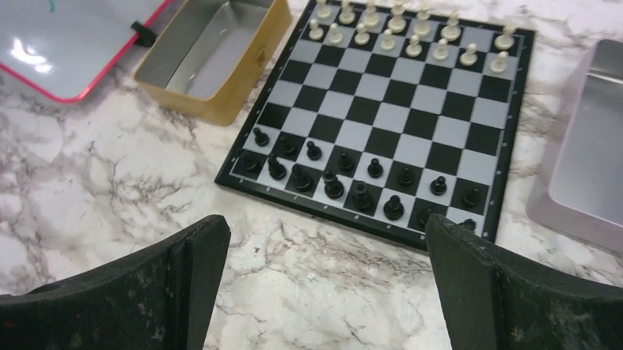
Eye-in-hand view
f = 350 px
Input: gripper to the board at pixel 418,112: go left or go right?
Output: Pretty sure it's right.
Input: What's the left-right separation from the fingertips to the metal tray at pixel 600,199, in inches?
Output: I'd say 10.0 inches to the right.
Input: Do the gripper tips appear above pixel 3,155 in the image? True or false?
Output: False.
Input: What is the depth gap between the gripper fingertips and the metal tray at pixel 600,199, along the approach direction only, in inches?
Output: Roughly 4.3 inches.
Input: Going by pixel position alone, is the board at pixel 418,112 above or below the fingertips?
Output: The board at pixel 418,112 appears above the fingertips in the frame.
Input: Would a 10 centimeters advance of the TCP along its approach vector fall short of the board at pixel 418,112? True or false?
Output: True
